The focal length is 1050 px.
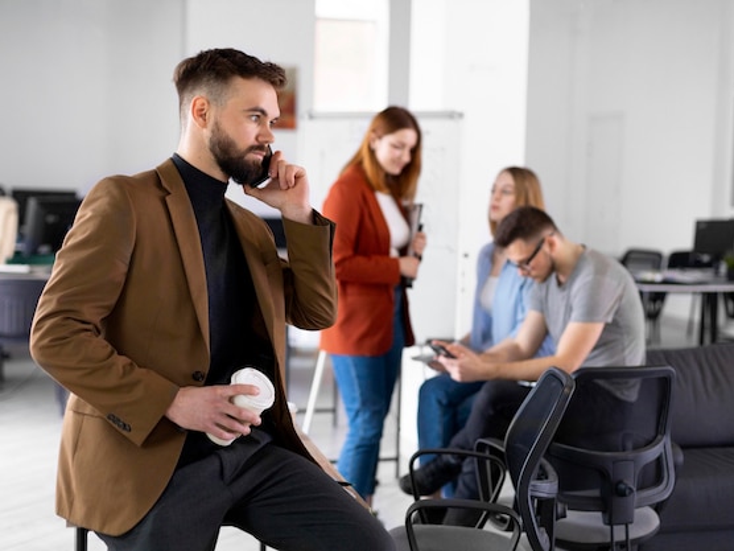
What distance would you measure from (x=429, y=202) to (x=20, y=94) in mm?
6381

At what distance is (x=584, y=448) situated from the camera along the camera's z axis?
10.4 ft

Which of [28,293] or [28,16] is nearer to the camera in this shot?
[28,293]

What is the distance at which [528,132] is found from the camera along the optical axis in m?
10.6

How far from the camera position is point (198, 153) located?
2124mm

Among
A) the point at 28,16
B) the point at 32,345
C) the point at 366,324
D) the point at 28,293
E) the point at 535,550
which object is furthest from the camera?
the point at 28,16

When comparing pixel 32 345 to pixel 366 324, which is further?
pixel 366 324

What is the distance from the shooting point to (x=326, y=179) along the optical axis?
5.70 m

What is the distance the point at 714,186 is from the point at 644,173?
70cm

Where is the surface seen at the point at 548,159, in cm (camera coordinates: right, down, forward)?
(185, -118, 1067)

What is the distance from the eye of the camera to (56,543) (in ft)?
13.3

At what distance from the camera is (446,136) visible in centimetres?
577

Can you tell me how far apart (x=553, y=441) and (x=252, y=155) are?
1586 millimetres

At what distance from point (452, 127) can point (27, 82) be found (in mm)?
6411

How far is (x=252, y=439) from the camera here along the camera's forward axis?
2149 millimetres

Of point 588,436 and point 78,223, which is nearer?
point 78,223

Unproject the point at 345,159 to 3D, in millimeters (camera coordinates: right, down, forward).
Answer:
(-118, -631, 5696)

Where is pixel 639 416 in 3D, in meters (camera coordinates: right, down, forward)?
(0.84, 0.43, 3.21)

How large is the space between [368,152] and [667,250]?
23.5 ft

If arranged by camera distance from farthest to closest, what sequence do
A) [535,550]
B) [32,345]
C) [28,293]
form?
[28,293]
[535,550]
[32,345]

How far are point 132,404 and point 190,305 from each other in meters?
0.23

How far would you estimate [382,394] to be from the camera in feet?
13.2

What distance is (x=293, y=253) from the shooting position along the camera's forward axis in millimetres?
2213
